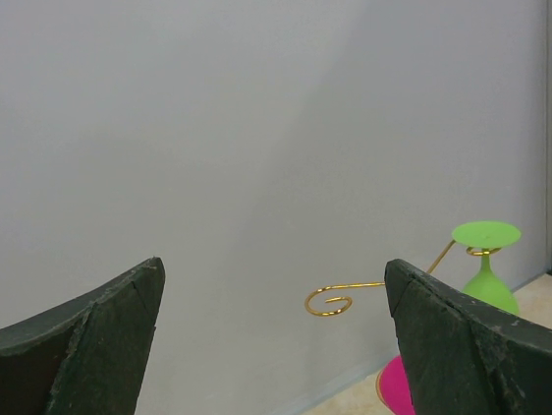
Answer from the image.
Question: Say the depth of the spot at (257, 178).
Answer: Around 0.541 m.

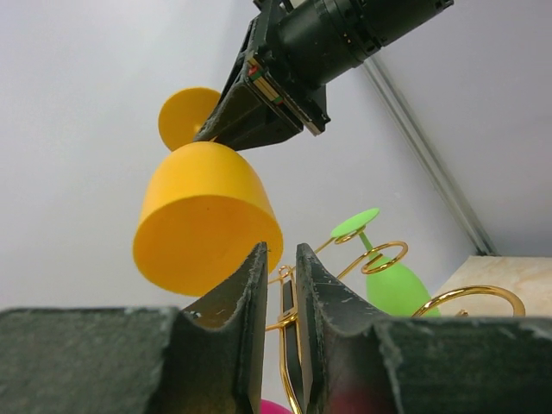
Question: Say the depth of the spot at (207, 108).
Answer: Around 0.295 m.

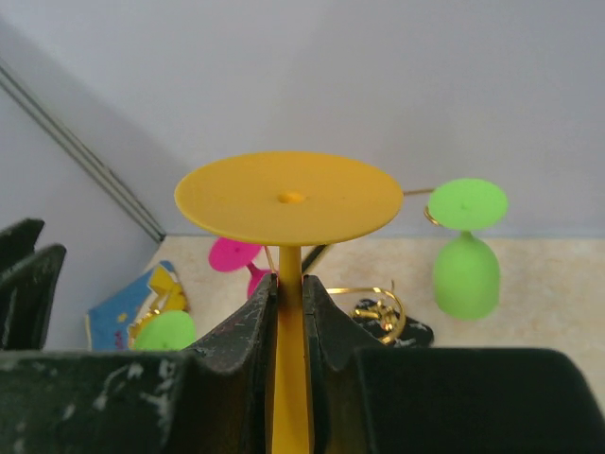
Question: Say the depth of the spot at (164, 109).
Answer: Around 0.712 m.

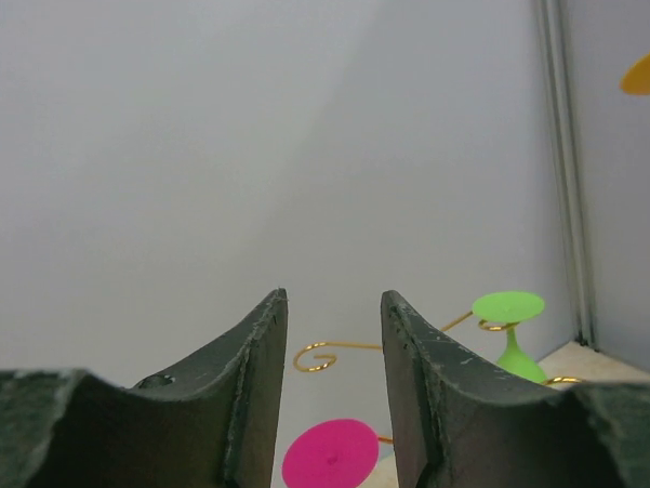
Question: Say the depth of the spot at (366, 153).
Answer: Around 0.598 m.

